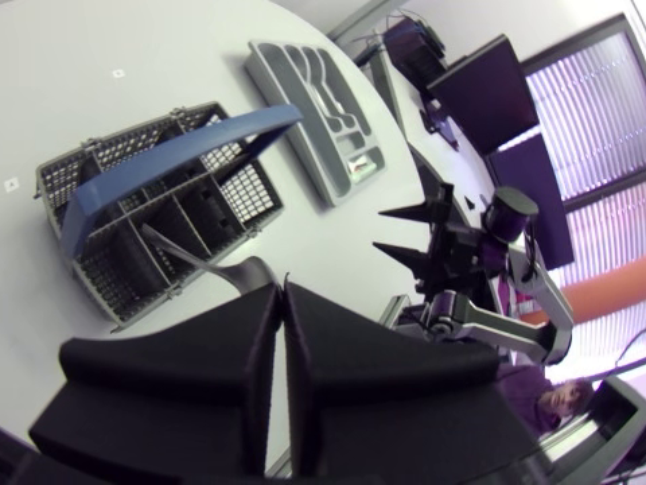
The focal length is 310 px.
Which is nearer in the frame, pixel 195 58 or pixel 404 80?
pixel 195 58

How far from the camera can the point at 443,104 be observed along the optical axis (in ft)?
3.919

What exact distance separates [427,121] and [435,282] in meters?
1.050

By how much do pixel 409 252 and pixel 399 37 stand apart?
48.54 inches

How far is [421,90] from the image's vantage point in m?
1.372

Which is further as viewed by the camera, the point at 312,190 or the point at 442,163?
the point at 442,163

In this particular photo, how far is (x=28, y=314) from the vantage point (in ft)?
0.652

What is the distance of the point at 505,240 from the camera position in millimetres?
362

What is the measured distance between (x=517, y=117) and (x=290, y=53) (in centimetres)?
131.9

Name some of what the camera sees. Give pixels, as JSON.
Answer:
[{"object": "silver utensil", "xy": [205, 264]}]

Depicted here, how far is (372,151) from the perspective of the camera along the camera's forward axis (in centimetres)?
74.1

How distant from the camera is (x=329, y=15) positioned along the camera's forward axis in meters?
1.050

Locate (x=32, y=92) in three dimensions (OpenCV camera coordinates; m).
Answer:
(-0.373, -0.193, 0.223)

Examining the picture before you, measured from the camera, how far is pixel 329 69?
68.6cm

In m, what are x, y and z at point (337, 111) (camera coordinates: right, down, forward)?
(0.040, -0.307, 0.672)

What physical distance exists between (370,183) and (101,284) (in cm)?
56.0

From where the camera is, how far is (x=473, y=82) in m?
1.073

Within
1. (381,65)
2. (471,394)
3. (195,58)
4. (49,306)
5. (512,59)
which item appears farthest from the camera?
(381,65)
